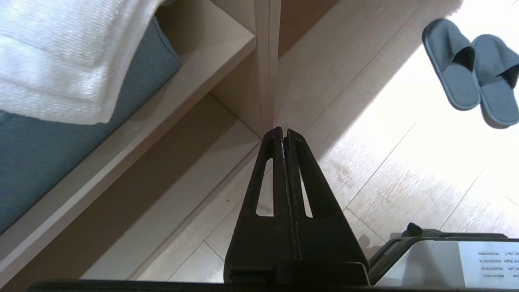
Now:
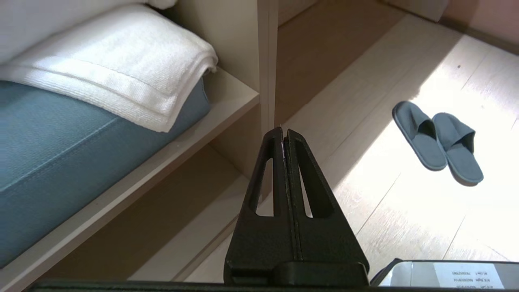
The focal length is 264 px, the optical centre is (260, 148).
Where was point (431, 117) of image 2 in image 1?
[471, 41]
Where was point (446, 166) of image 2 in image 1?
[477, 105]
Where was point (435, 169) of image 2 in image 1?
[464, 109]
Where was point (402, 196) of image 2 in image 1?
[420, 141]
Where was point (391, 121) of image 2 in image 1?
[420, 45]
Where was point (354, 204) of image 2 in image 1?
[365, 151]
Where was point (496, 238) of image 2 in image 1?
[516, 188]
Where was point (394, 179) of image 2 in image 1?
[413, 121]
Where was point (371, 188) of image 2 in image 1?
[386, 132]
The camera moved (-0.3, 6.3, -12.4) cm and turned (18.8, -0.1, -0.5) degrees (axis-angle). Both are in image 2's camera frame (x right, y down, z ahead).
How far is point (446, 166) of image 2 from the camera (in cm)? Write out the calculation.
In image 1: (477, 105)
Lens distortion: small
Corrected for the turn = (477, 105) rotated by (-18.8, 0.1, 0.5) degrees = (478, 194)
Shift in x = 478 - 446 = 32 px
Pixels from centre = 478 - 260 = 218 px
Depth = (focal length * move right - pixels from centre * move ahead) / shift = (264 * (-0.3) - 218 * (-12.4)) / 32 = (-79.2 - (-2703.2)) / 32 = 2624 / 32 = 82.0 cm
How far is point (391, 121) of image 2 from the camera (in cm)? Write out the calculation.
In image 1: (420, 45)
Lens distortion: small
Corrected for the turn = (420, 45) rotated by (-18.8, 0.1, 0.5) degrees = (410, 138)
Shift in x = 410 - 391 = 19 px
Pixels from centre = 410 - 260 = 150 px
Depth = (focal length * move right - pixels from centre * move ahead) / shift = (264 * (-0.3) - 150 * (-12.4)) / 19 = (-79.2 - (-1860)) / 19 = 1780.8 / 19 = 93.7 cm
